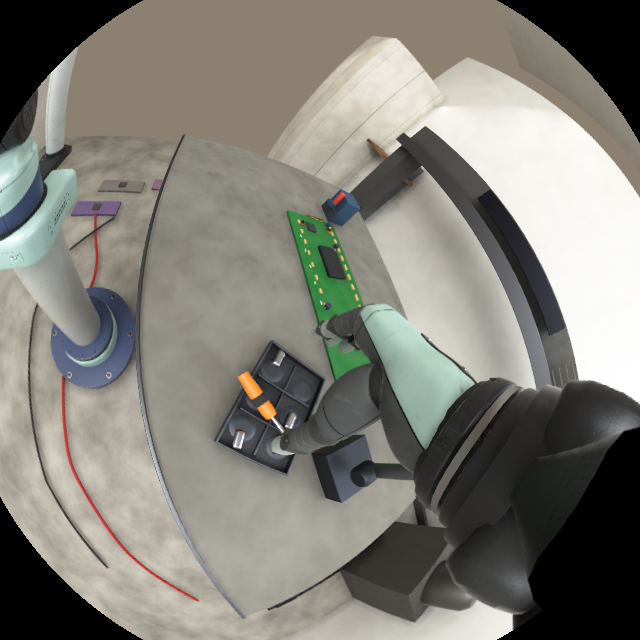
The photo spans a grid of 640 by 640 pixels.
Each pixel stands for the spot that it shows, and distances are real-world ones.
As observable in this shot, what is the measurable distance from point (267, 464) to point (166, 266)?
0.332m

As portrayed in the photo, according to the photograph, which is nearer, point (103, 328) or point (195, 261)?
point (195, 261)

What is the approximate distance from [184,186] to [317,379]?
0.486 metres

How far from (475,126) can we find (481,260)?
44.34 inches

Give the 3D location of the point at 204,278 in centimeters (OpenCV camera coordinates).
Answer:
(-18.7, -6.7, 31.8)

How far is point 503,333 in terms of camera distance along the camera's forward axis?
1.016m

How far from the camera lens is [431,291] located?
4.606 ft

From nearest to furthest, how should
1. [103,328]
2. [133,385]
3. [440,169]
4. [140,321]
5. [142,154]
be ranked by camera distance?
[140,321]
[103,328]
[133,385]
[440,169]
[142,154]

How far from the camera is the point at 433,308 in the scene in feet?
4.582

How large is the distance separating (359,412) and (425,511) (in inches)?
87.49

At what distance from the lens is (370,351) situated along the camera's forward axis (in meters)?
0.110

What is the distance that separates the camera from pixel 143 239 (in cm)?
93.8

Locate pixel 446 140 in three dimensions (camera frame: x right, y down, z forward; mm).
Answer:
(999, -1418, 1123)

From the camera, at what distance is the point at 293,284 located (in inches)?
17.05

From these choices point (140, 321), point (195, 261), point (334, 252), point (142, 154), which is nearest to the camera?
point (140, 321)

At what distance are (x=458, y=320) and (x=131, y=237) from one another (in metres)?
2.101

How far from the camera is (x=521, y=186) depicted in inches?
31.27

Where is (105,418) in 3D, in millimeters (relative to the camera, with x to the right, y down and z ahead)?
(-911, 418, 547)

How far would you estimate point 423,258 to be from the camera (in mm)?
1436

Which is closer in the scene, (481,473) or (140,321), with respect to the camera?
(481,473)

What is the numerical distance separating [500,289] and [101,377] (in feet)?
6.941

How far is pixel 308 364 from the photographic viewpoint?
1.241 ft

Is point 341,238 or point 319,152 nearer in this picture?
point 341,238
